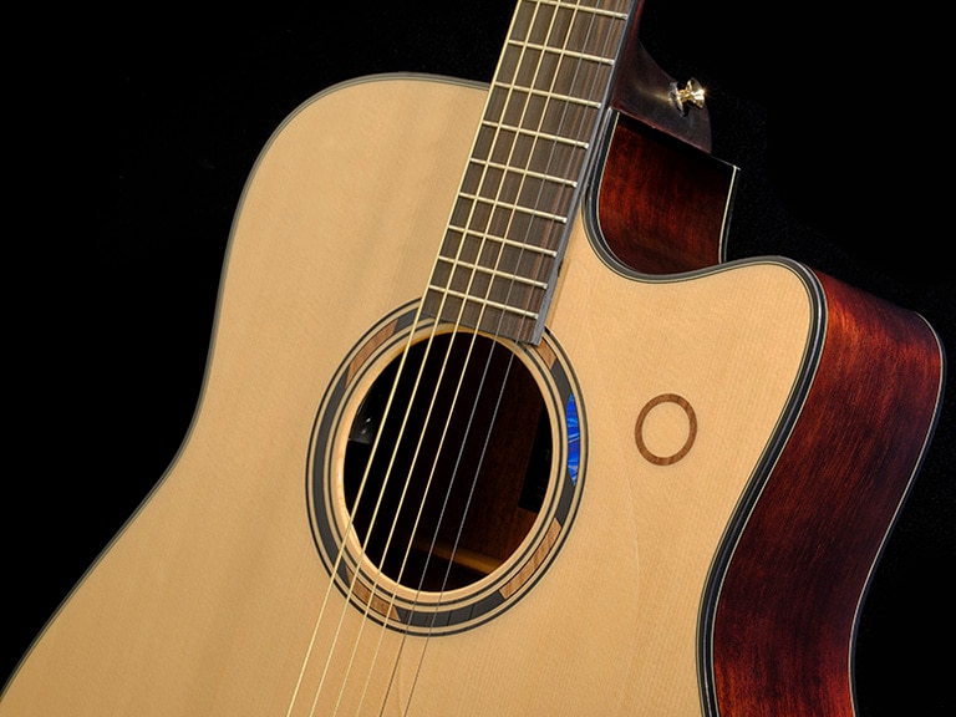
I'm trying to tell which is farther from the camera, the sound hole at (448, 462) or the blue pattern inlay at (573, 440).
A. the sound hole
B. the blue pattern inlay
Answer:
A
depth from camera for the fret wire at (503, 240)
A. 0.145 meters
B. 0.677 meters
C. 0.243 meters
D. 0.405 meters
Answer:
B
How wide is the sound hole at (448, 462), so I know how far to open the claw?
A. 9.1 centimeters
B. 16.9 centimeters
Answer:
A
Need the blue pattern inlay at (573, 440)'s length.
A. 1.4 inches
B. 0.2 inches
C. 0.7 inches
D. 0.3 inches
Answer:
A
